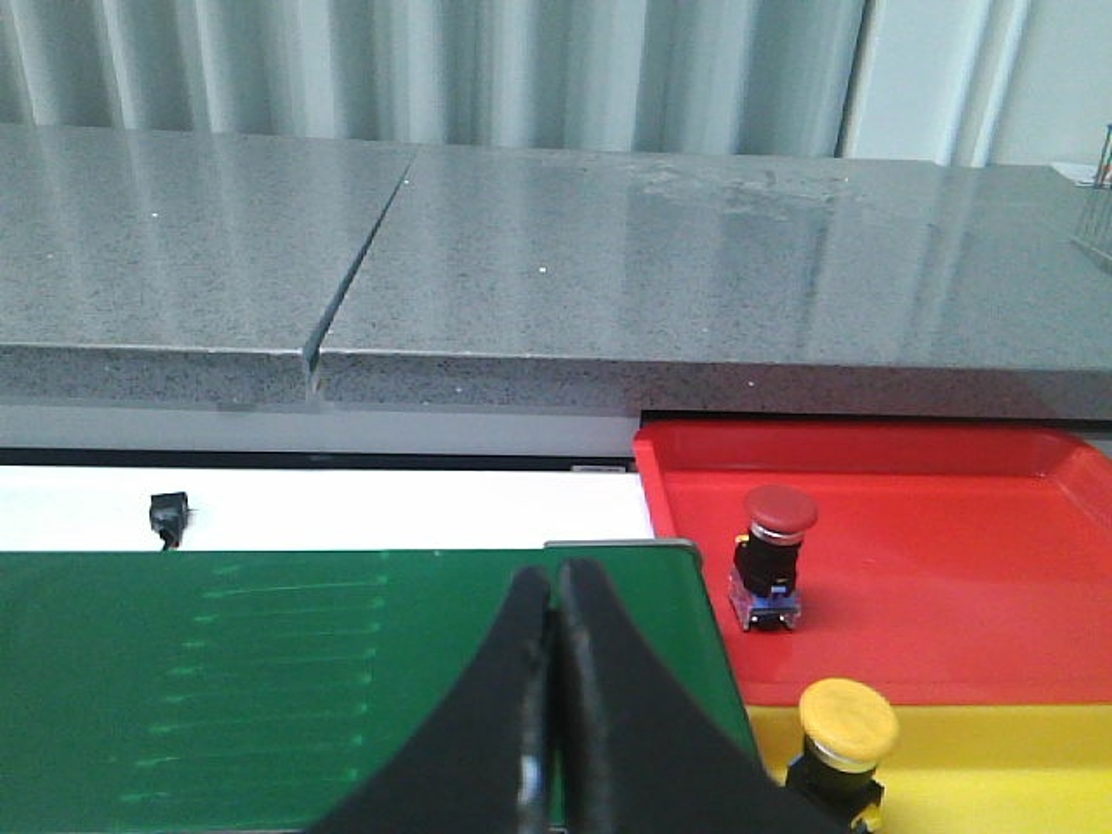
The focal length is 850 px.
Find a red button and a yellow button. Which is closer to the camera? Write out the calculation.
Red button: pixel (777, 508), depth ≈ 45.4 cm
Yellow button: pixel (847, 716), depth ≈ 33.5 cm
Compare the depths: 33.5 < 45.4
Closer to the camera: yellow button
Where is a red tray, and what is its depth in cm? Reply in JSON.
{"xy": [956, 560], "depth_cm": 53.9}
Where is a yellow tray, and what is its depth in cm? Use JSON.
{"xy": [970, 768], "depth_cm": 40.4}
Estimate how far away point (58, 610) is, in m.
0.377
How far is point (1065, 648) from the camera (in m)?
0.472
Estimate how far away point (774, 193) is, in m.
0.960
